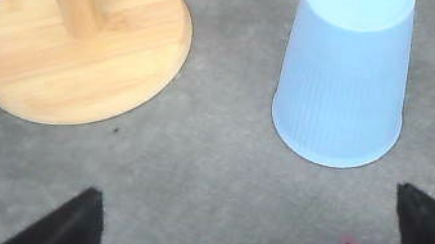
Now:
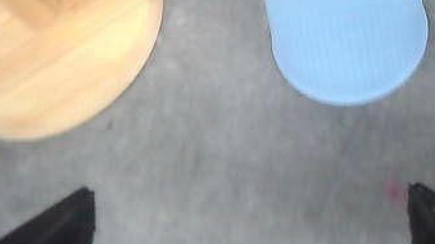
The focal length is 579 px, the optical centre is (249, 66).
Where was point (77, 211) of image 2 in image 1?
on the gripper
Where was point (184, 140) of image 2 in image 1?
[178, 158]
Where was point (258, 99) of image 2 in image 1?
[250, 143]
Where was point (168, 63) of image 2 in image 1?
[181, 95]
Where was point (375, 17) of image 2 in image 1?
[372, 87]
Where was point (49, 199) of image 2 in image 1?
[42, 176]
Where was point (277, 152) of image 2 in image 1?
[256, 188]
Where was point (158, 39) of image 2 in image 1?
[177, 74]
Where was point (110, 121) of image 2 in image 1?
[117, 127]
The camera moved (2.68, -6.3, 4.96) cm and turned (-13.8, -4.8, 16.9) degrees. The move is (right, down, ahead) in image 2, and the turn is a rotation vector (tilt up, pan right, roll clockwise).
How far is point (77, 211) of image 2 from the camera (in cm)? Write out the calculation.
Match in image 1: it moves with the camera, so can't triangulate
Depth by eye: about 11.3 cm
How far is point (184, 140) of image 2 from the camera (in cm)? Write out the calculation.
Match in image 1: (178, 158)
Lens distortion: small
Without the rotation = (178, 158) rotated by (13.8, 4.8, -16.9) degrees = (236, 29)
Parallax in y = 29 - 140 = -111 px
Pixels from centre = 29 - 66 = -37 px
Depth = (focal length * move down - pixels from centre * move ahead) / parallax = (579 * (-6.3) - (-37) * 4.96) / (-111) = (-3647.7 - (-183.52)) / (-111) = -3464.18 / (-111) = 31.2 cm
